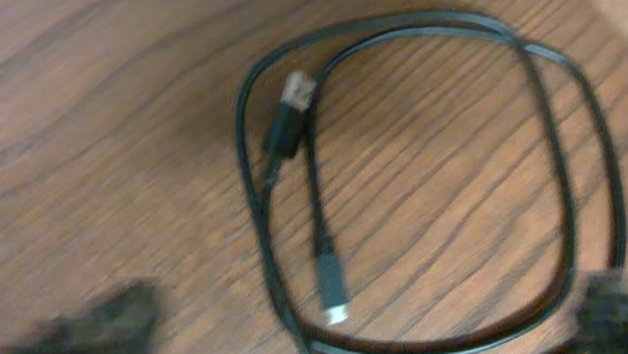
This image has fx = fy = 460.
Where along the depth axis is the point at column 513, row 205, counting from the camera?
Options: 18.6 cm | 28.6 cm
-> 18.6 cm
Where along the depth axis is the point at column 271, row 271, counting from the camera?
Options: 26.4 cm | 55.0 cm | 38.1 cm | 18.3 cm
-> 18.3 cm
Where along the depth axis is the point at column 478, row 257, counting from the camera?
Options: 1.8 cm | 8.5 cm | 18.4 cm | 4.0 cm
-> 18.4 cm
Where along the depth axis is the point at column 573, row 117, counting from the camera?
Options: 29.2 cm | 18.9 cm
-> 18.9 cm
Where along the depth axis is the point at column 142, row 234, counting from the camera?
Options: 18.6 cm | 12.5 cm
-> 18.6 cm
